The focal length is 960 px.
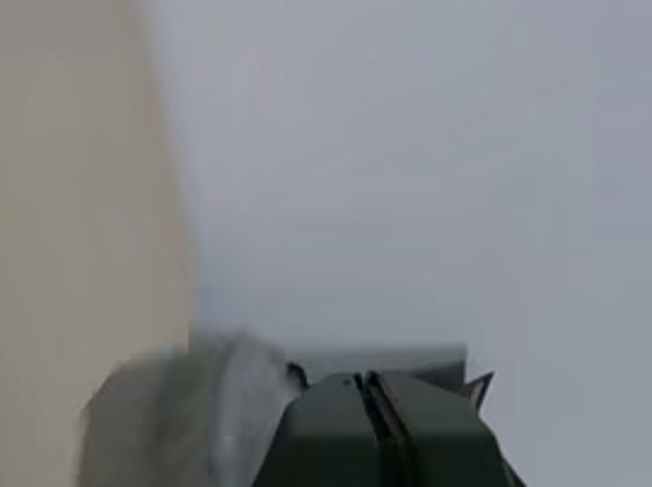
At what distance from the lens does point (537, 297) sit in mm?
850

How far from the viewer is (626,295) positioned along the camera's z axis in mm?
852

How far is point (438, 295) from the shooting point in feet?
2.773

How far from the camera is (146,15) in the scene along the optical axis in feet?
2.098

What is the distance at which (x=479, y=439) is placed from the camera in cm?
7.4
